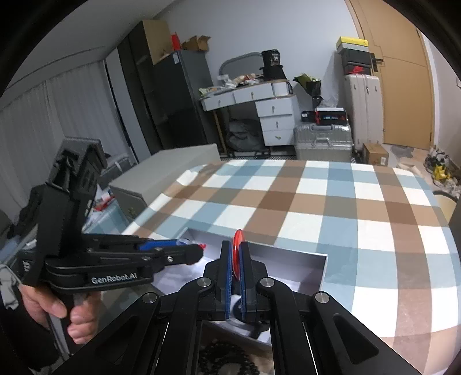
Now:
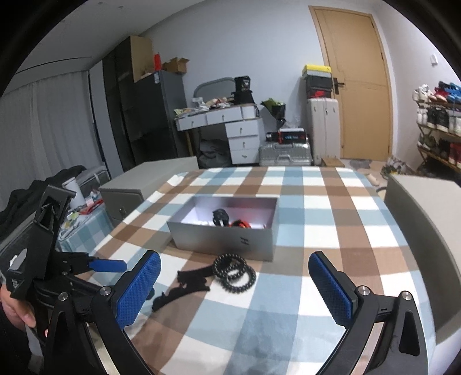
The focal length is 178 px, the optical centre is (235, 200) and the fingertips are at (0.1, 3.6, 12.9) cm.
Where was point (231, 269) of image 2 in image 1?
[226, 362]
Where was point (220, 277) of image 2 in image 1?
[211, 371]
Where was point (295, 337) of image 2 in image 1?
out of view
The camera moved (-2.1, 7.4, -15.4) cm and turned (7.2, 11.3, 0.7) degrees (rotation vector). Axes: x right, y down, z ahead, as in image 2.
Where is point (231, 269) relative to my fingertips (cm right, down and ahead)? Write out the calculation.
Same point in image 1: (226, 362)
Lens distortion: too large to triangulate
Estimated depth ~ 25.5 cm
Right of the camera ~ -0.7 cm
Down from the camera ~ 10.3 cm
From the fingertips = (right, down, depth) - fingertips = (-0.7, 10.3, 25.5) - (0.1, 3.6, 12.9) = (-0.8, 6.7, 12.6) cm
Between the fingers? no
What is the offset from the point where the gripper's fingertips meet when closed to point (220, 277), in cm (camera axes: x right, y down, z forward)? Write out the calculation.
Same point in image 1: (211, 371)
Lens distortion: too large to triangulate
Estimated depth ~ 23.3 cm
Right of the camera ~ -2.1 cm
Down from the camera ~ 10.7 cm
From the fingertips = (right, down, depth) - fingertips = (-2.1, 10.7, 23.3) - (0.1, 3.6, 12.9) = (-2.2, 7.1, 10.4) cm
Between the fingers? no
